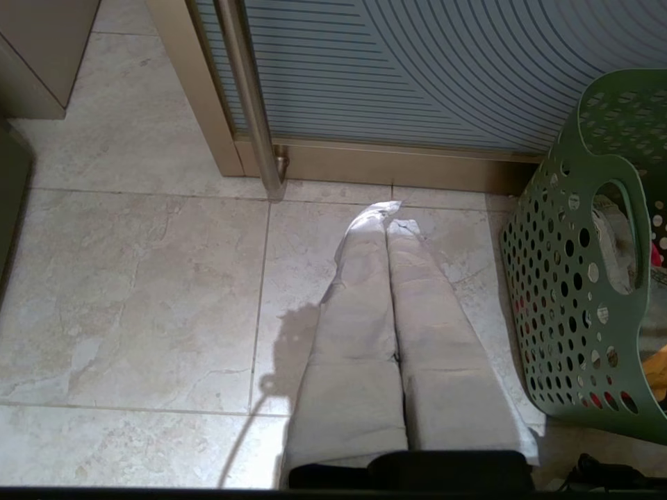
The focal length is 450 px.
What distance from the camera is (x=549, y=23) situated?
443 millimetres

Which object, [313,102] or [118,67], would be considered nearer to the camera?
[313,102]

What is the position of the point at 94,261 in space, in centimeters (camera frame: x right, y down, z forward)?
(-36.8, 1.8, 70.2)

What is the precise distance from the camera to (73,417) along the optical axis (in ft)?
2.04

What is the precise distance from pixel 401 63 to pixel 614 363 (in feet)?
1.26

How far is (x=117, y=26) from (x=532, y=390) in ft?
3.17

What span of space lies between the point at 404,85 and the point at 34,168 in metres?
0.62

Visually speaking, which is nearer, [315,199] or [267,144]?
[267,144]

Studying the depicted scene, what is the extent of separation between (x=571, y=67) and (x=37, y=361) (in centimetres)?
79.3

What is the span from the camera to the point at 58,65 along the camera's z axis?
2.528 ft

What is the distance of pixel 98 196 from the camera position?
29.15 inches

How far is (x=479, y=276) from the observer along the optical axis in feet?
2.36

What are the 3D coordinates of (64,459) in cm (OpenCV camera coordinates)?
(-35.9, 28.1, 60.3)

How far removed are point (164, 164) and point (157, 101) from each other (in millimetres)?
135

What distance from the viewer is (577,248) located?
464 millimetres

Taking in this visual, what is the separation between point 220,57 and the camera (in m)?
0.54

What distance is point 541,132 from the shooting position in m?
0.62

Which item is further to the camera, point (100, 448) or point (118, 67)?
point (118, 67)

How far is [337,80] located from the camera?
55.9cm

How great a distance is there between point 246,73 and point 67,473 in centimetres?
56.3

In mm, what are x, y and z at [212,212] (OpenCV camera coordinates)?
(-195, -61, 739)
